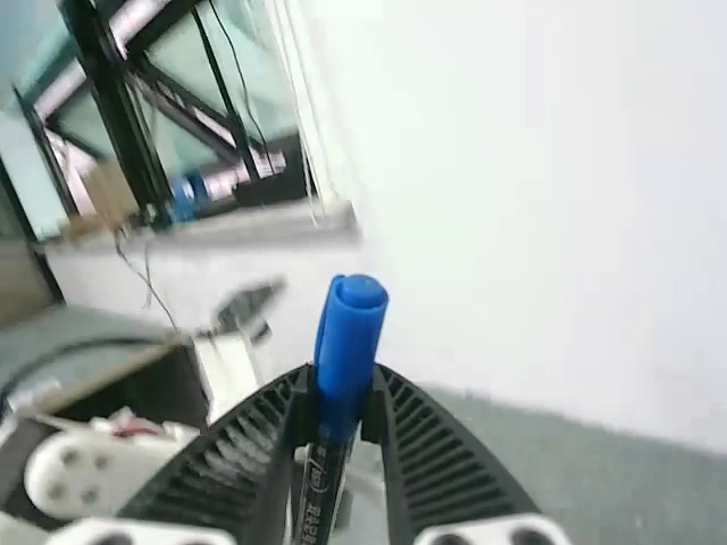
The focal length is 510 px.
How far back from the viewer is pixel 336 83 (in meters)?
0.648

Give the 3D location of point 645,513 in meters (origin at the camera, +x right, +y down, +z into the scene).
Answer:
(0.239, 0.211, 0.450)

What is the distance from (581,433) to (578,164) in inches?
11.37

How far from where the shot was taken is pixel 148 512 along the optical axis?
0.077 meters

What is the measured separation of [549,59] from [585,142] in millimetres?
82

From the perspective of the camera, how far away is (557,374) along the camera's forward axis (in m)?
0.608

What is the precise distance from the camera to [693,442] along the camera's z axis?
507 millimetres

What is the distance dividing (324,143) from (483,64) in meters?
0.270

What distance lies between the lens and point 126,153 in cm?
140.3

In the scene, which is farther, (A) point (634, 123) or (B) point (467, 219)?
(B) point (467, 219)

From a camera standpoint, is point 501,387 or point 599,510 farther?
point 501,387

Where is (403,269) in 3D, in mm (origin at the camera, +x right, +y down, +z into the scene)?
(42, -5, 716)

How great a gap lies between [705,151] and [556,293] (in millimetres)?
206

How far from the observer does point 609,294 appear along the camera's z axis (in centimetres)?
52.7

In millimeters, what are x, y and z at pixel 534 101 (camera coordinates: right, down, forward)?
(154, -164, 492)

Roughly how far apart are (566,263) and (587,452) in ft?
0.644

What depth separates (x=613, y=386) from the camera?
0.563m

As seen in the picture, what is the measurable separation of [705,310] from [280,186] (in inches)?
27.30

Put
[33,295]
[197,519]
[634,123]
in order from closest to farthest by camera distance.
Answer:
[197,519]
[634,123]
[33,295]

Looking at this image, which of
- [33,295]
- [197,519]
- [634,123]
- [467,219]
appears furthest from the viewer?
[33,295]

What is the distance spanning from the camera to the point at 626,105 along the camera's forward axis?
1.448 feet

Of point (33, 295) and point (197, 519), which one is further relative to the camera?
point (33, 295)

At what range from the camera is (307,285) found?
894 mm
